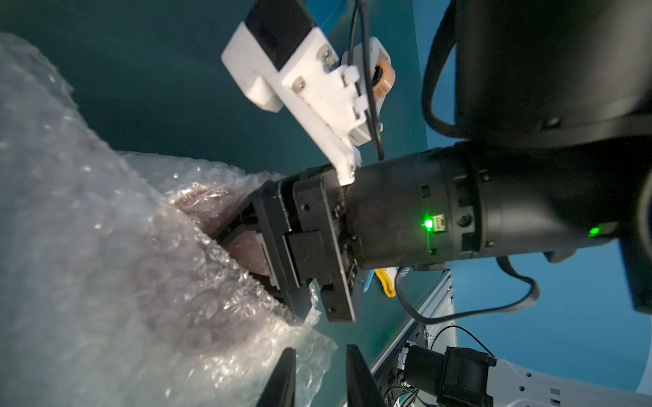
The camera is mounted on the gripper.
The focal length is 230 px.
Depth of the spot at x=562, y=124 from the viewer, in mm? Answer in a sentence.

The spot at x=562, y=124 has a depth from the camera of 73 mm.

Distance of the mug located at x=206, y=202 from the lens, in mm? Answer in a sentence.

From the lens, the mug located at x=206, y=202 is about 124 mm away.

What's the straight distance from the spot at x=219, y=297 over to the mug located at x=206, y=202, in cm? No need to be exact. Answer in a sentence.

Between the spot at x=219, y=297 and the mug located at x=206, y=202, the distance is 5 cm.

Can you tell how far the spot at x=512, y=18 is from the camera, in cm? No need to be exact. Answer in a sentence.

The camera sees the spot at x=512, y=18 at a depth of 7 cm.

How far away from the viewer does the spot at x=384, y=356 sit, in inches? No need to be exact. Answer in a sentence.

The estimated depth of the spot at x=384, y=356 from the camera is 15 in.

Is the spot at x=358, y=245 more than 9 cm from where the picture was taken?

yes

